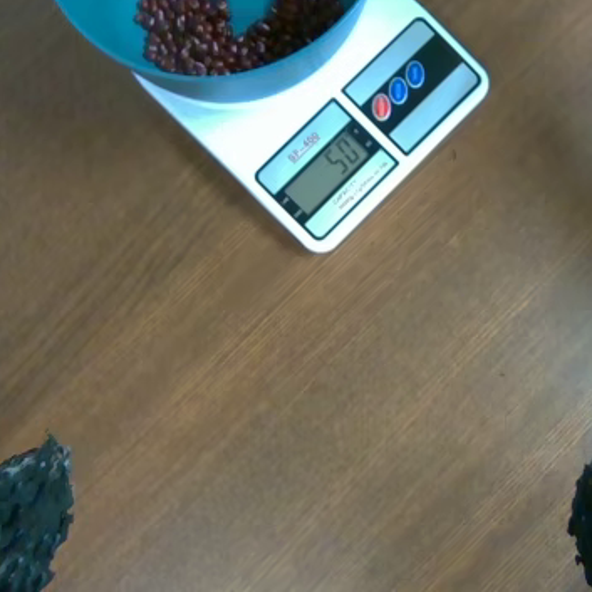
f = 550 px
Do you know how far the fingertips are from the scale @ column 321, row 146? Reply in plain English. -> 25.7 centimeters, roughly.
